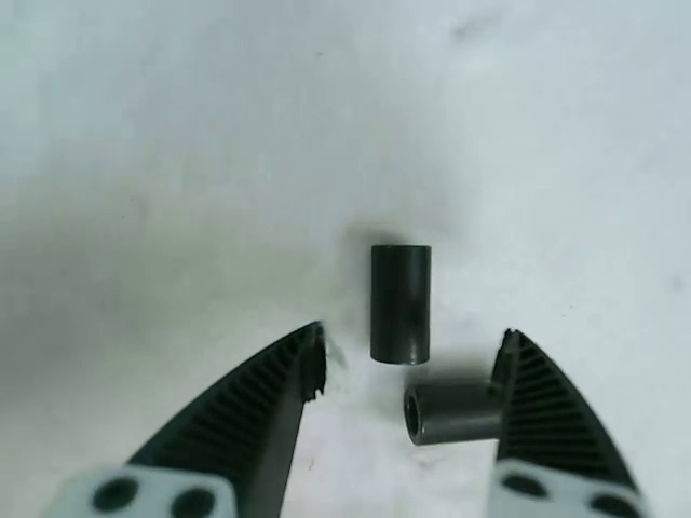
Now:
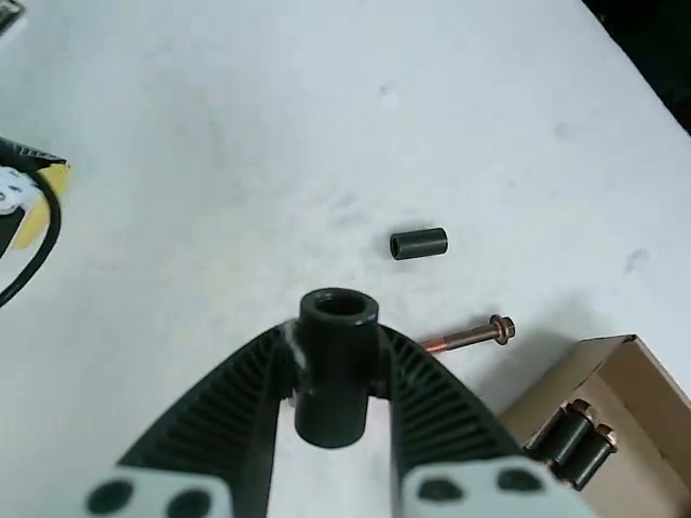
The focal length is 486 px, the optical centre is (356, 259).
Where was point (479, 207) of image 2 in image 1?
[595, 299]
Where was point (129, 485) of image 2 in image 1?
on the gripper
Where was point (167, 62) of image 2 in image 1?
out of view
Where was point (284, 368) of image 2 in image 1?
on the gripper
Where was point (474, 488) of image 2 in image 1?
on the gripper
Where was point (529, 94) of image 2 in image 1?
out of view
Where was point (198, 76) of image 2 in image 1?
out of view
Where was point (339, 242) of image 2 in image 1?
hidden
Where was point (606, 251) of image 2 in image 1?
out of view
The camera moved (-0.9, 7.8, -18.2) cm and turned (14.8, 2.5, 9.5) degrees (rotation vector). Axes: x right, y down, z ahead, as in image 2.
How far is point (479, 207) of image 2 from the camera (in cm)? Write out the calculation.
In image 1: (595, 299)
Lens distortion: small
Without the rotation = (595, 299) rotated by (-14.8, -2.5, -9.5) degrees = (593, 388)
Disparity in y = 388 - 207 = 181 px
Pixels from centre = 388 - 259 = 129 px
Depth = (focal length * move down - pixels from centre * move ahead) / disparity = (486 * 7.8 - 129 * (-18.2)) / 181 = (3790.8 - (-2347.8)) / 181 = 6138.6 / 181 = 33.9 cm
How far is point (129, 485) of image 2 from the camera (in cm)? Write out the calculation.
In image 1: it moves with the camera, so can't triangulate
Estimated depth ≈ 7.3 cm
